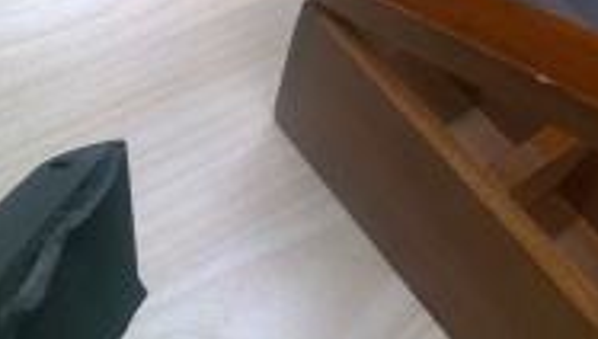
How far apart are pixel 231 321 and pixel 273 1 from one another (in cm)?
11.9

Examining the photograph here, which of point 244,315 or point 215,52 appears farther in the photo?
point 215,52

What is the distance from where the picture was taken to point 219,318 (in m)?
0.182

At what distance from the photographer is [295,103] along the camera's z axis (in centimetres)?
20.5

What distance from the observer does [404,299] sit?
19.5 cm

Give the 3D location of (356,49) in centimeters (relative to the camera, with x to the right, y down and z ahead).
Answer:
(1.5, -3.1, 17.8)

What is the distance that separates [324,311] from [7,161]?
0.318ft

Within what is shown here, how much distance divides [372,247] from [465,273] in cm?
3.3

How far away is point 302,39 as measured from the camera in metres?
0.192

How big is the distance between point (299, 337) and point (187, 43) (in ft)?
0.340

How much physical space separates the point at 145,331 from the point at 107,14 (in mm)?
108

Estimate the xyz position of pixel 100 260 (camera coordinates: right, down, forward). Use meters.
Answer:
(-0.024, 0.011, 0.084)

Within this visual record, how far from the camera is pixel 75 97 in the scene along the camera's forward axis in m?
0.209

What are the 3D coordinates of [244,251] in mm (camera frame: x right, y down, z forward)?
(-15, 22, 194)

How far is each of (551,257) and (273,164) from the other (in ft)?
0.287

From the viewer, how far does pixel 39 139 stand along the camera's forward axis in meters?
0.199

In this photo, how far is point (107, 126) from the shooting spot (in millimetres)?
206

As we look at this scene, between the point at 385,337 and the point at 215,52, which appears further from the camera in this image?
the point at 215,52

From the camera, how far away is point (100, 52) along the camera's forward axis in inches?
8.65

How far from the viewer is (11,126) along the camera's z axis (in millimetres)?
200
